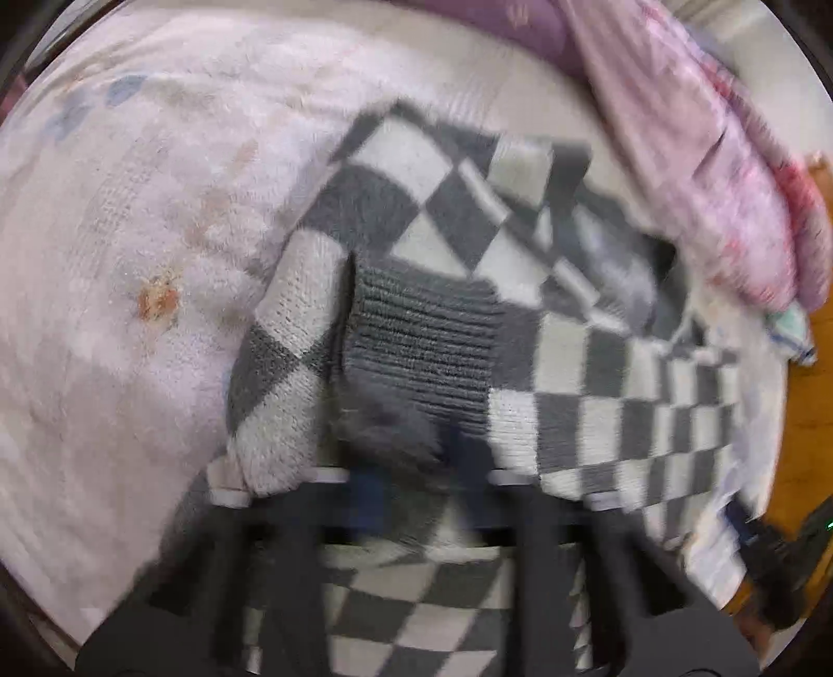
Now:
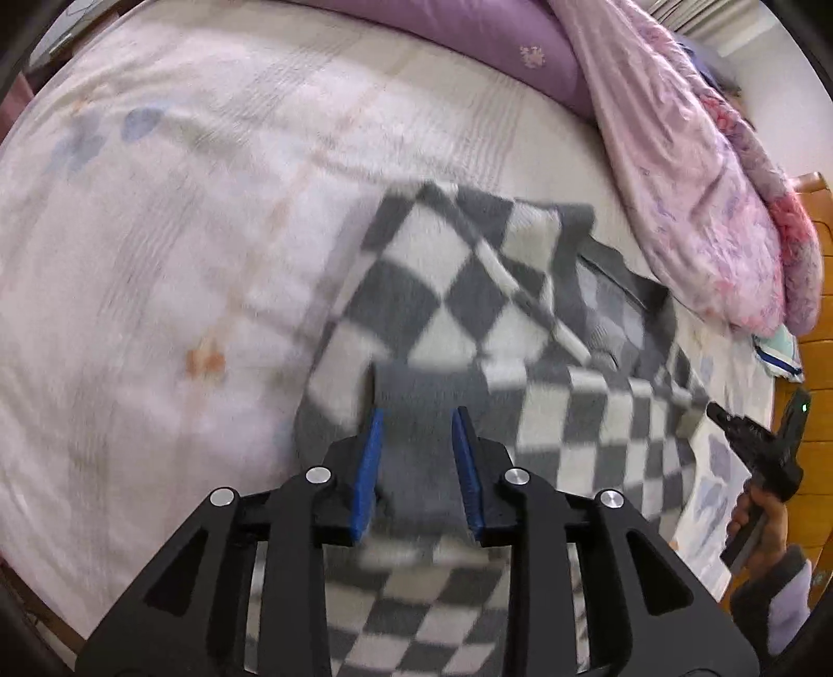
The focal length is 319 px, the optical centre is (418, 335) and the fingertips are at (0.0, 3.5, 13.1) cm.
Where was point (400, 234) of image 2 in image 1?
[370, 142]
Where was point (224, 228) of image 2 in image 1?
[191, 171]
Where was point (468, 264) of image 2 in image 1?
[451, 179]
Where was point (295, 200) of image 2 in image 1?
[264, 139]
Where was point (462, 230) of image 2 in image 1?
[442, 144]
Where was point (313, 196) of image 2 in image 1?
[283, 135]
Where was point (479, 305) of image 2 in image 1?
[468, 224]
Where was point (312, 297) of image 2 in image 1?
[272, 226]
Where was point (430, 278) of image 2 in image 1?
[406, 182]
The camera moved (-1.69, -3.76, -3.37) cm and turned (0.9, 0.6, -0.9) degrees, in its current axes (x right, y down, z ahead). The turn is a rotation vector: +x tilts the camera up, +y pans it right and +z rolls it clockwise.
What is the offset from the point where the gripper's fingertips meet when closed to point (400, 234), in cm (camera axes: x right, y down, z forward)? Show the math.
Same point in image 1: (370, 142)
Lens distortion: too large to triangulate
Depth by eye ≈ 19.1 cm
Right of the camera ≈ -1.1 cm
Down from the camera ≈ -6.2 cm
Offset = (right, down, depth) - fingertips = (-1.1, -6.2, 19.1) - (0.0, 3.5, 13.1) = (-1.1, -9.7, 6.0) cm
Would the fingertips close on that exact spot? no
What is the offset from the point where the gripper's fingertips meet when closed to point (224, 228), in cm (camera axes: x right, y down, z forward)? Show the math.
Same point in image 1: (191, 171)
Lens distortion: too large to triangulate
Depth by eye ≈ 18.9 cm
Right of the camera ≈ -13.9 cm
Down from the camera ≈ -7.6 cm
Offset = (right, down, depth) - fingertips = (-13.9, -7.6, 18.9) - (0.0, 3.5, 13.1) = (-13.9, -11.1, 5.8) cm
Would the fingertips close on that exact spot? no
